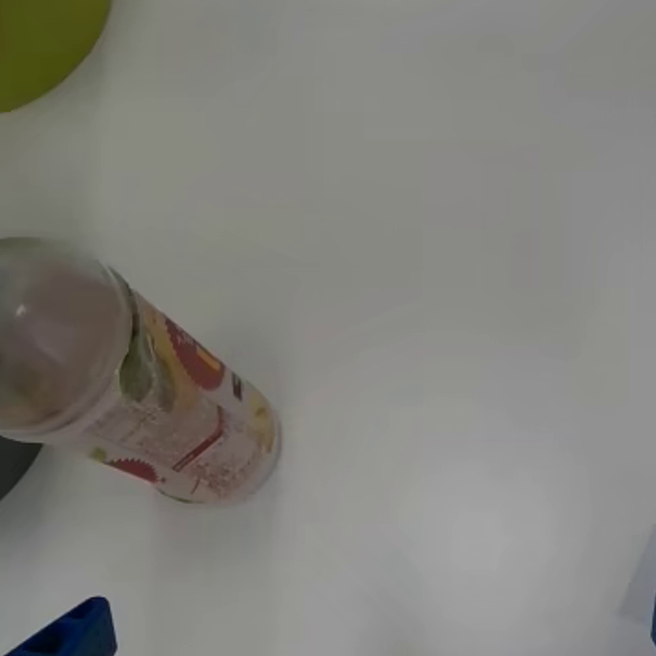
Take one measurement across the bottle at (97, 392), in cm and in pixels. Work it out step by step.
Physical span ≈ 5.9 cm
Edges: (77, 450), (133, 291)
Apparent span = √((133 − 77)² + (450 − 291)²) = 169 px
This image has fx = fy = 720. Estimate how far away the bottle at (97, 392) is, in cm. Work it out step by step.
Distance from the camera = focal length × physical span ÷ apparent span = 720 × 5.9 ÷ 169 = 25.1 cm
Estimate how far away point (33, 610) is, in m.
0.376
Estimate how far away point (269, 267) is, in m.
0.399
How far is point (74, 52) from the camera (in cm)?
47.0
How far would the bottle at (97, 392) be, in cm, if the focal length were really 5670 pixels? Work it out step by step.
Distance from the camera = focal length × physical span ÷ apparent span = 5670 × 5.9 ÷ 169 = 197.9 cm
